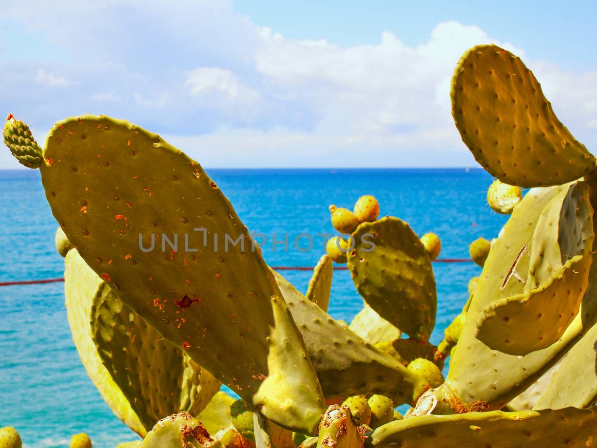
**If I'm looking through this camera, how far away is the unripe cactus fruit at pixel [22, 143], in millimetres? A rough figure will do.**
about 1120 millimeters

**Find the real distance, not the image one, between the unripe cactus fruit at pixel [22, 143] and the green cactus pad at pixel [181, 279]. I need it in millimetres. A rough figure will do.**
about 208 millimeters

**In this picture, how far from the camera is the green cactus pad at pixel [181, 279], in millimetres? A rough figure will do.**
about 1197 millimeters

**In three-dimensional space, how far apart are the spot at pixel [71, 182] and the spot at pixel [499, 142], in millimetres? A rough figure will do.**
about 452 millimeters

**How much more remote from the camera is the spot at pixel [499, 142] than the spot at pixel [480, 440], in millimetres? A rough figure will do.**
about 203 millimeters

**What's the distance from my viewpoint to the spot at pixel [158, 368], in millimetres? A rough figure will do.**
about 1585 millimeters

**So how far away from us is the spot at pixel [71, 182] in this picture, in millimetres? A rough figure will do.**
about 1160 millimeters

